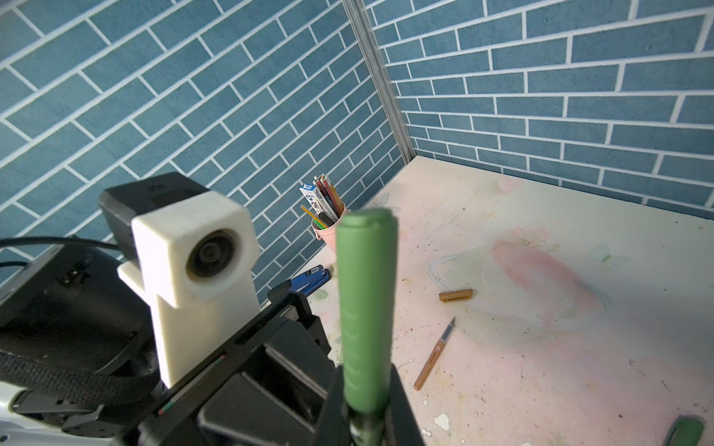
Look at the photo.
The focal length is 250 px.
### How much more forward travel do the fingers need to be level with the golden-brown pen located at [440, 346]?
22.8 cm

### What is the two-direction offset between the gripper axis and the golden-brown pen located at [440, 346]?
Right by 12.8 cm and down by 25.3 cm

